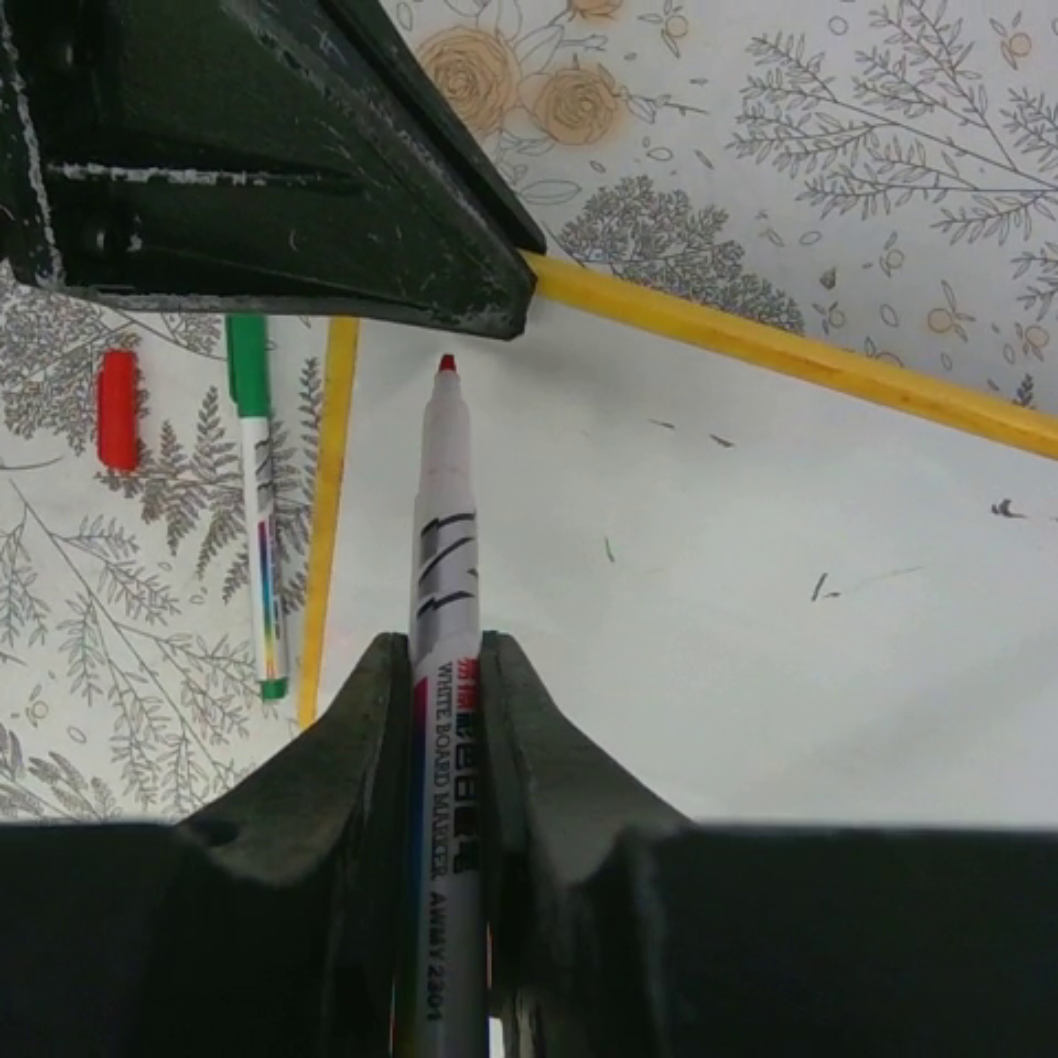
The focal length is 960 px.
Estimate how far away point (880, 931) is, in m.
0.031
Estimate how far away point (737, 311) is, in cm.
33.2
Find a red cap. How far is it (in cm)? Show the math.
Location: (120, 408)
Opposite edges: (117, 351), (117, 470)
Size in pixels = 470 - 351 = 119 px
True size ~ 4.2 cm
Depth = focal length * true size / size in pixels = 960 * 4.2 / 119 = 33.9 cm
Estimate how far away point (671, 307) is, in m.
0.163
